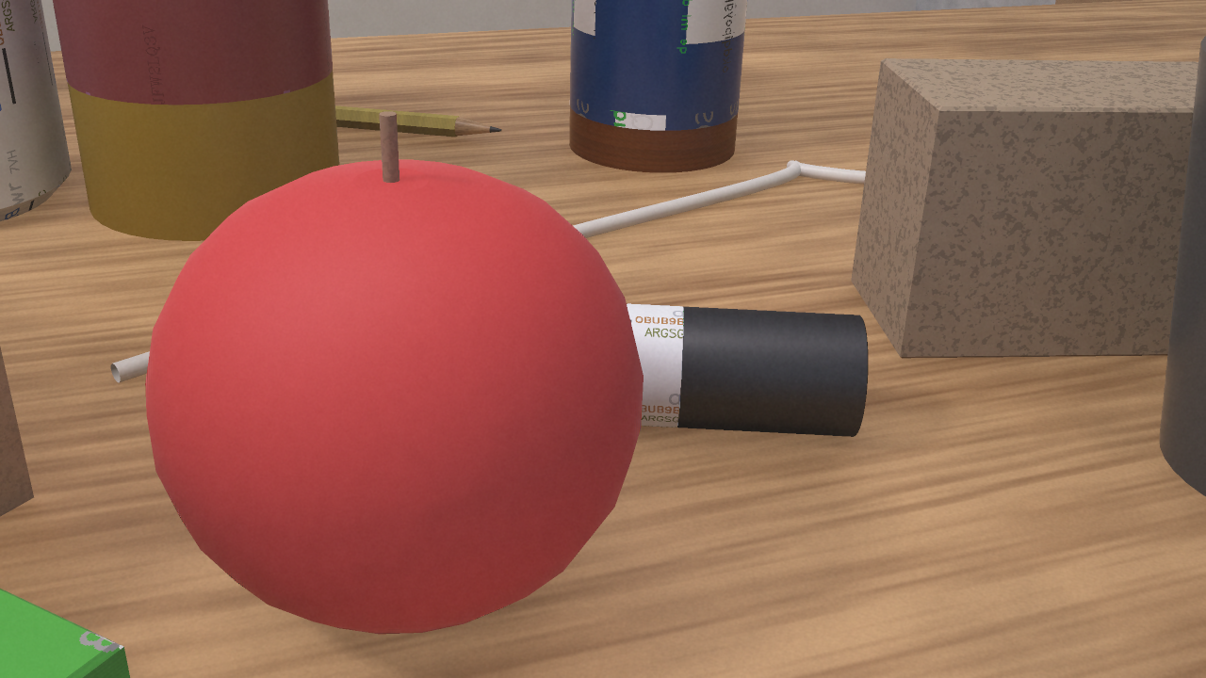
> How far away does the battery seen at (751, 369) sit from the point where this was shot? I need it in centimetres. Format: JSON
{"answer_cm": 24.1}
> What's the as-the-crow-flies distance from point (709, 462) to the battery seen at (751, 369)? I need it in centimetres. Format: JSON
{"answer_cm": 2.1}
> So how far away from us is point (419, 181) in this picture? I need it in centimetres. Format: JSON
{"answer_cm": 17.8}
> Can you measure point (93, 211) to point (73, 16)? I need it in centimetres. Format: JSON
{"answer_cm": 6.0}
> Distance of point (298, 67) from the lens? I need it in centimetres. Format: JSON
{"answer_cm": 33.9}
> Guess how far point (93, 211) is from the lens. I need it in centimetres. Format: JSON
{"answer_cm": 35.4}
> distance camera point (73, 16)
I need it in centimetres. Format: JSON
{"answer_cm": 32.1}
